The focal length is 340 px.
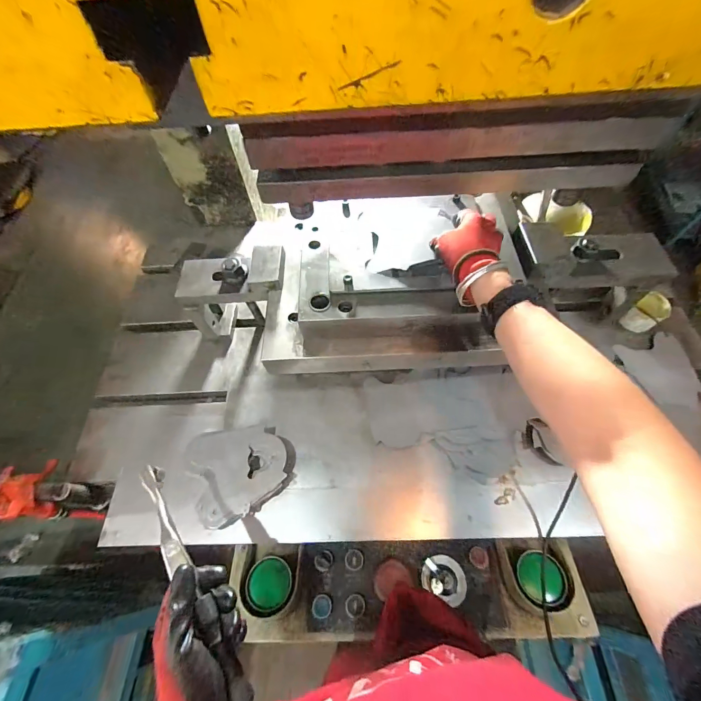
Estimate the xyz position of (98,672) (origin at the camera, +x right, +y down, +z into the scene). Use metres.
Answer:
(-0.478, 0.610, 0.648)

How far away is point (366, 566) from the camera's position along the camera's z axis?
54.0cm

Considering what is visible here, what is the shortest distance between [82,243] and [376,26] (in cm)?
269.3

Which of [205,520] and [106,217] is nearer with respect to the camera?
[205,520]

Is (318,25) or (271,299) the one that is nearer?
(318,25)

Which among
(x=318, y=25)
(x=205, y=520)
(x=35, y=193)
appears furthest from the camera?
(x=35, y=193)

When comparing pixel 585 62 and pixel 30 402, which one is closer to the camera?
pixel 585 62

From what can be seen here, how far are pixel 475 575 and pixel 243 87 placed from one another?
2.146 feet

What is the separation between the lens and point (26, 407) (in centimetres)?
192.4

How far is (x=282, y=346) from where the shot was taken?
502 millimetres

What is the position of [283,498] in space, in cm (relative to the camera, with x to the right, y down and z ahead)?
(-10.5, 23.3, 53.6)

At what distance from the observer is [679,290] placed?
5.615 feet

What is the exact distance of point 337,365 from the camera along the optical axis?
530 mm

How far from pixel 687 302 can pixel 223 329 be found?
84.09 inches

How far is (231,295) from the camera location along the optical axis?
56.6cm

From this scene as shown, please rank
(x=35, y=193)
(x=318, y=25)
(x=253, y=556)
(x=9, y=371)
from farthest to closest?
1. (x=35, y=193)
2. (x=9, y=371)
3. (x=253, y=556)
4. (x=318, y=25)

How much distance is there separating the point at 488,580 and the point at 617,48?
0.630 meters

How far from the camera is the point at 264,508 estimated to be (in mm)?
529

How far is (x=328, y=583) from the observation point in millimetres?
531

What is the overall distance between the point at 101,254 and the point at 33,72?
2.564m

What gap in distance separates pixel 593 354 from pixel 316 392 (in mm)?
440

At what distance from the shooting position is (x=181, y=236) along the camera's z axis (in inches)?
32.37

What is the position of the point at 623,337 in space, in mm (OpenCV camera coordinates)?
(526, -25, 658)
